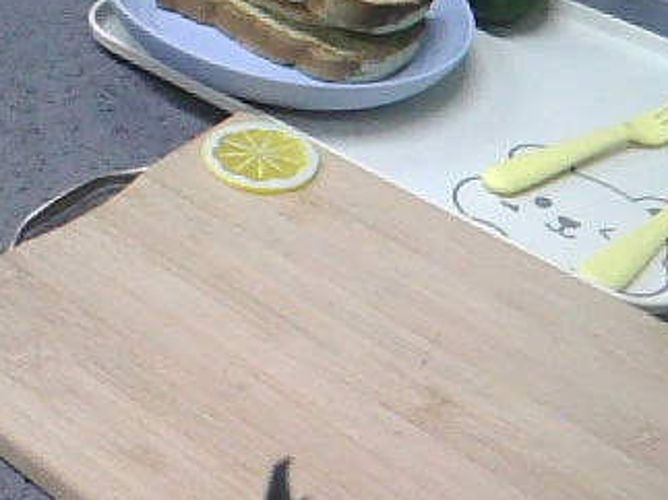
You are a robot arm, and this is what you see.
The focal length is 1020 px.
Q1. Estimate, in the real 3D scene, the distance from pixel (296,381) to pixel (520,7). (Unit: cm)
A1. Approximately 37 cm.

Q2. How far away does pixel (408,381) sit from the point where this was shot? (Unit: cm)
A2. Close to 41 cm.

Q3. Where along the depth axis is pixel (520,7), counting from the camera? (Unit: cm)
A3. About 67 cm from the camera.

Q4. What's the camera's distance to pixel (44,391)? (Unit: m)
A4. Its depth is about 0.37 m.

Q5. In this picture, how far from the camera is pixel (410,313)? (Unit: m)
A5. Estimated at 0.44 m.

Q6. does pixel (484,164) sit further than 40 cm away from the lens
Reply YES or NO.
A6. YES

